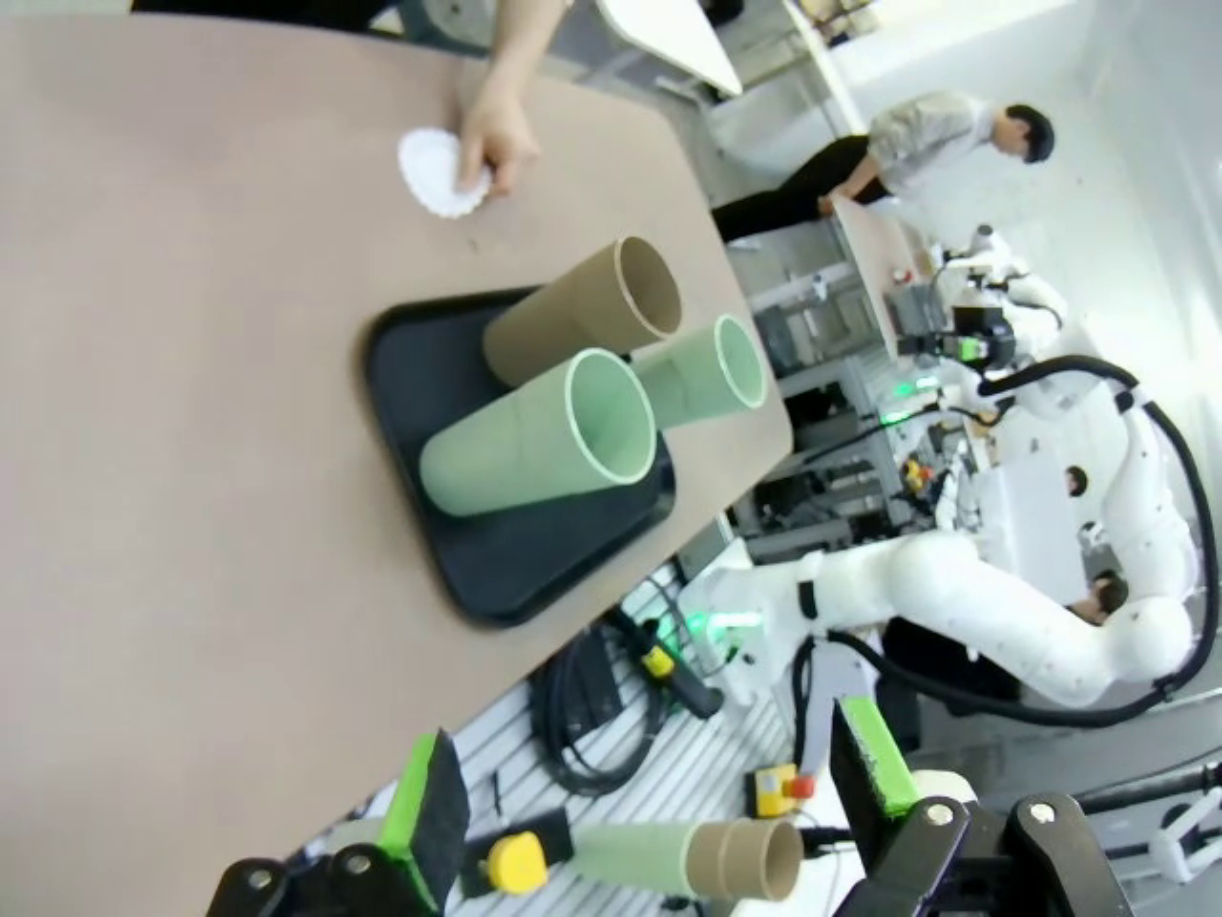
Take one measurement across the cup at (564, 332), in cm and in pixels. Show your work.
Actual span ≈ 16.8 cm
Edges: (495, 372), (669, 273)
Apparent span = √((669 - 495)² + (372 - 273)²) = 200 px
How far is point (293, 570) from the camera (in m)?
0.402
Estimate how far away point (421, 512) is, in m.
0.478
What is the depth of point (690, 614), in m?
1.008
